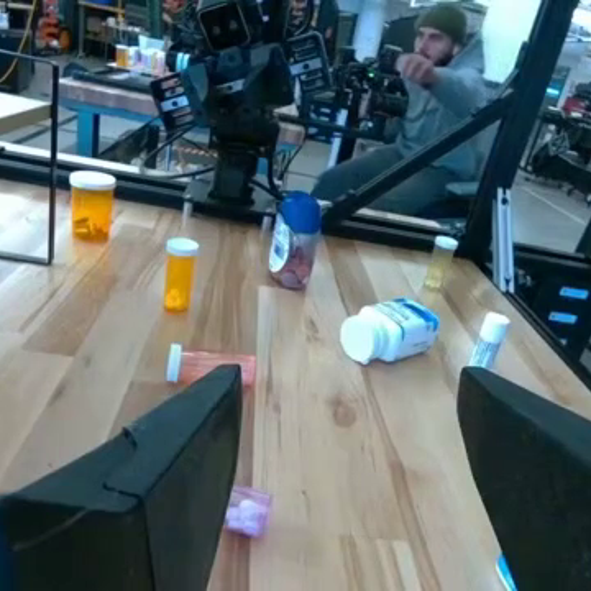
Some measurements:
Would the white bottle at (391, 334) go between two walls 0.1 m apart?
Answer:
yes
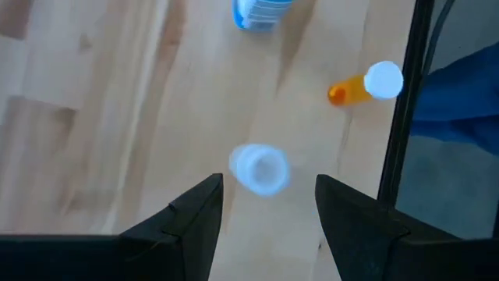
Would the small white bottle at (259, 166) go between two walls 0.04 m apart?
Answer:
no
